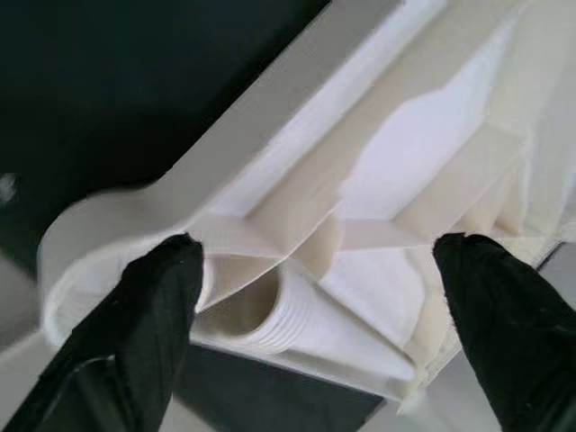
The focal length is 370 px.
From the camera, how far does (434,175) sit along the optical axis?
23.7 centimetres

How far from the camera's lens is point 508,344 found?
0.071 meters

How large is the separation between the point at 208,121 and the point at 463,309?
0.097 meters

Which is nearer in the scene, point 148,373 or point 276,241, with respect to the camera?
point 148,373

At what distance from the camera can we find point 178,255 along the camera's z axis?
8.6 cm

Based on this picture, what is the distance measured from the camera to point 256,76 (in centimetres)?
12.7

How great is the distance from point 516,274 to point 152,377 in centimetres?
7.5

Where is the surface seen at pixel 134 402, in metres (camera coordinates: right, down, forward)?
(-0.027, 0.033, 0.064)

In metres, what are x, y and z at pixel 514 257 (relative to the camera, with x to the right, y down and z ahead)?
(0.051, 0.010, 0.081)

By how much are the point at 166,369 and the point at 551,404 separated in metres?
0.072

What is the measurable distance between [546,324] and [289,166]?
0.355 feet

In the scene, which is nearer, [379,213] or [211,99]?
[211,99]

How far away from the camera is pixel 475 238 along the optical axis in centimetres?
9.2

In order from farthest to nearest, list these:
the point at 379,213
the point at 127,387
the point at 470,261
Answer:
the point at 379,213
the point at 470,261
the point at 127,387

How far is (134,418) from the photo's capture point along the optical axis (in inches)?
2.56

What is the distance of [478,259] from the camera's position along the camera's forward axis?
8.4 cm

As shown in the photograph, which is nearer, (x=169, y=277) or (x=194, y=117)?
(x=169, y=277)

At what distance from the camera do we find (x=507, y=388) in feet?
0.238

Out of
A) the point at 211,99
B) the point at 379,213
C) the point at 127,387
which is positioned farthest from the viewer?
the point at 379,213

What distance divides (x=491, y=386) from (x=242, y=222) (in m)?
0.104

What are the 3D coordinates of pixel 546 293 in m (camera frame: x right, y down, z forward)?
(0.049, 0.015, 0.068)

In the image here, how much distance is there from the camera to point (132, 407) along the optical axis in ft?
0.209
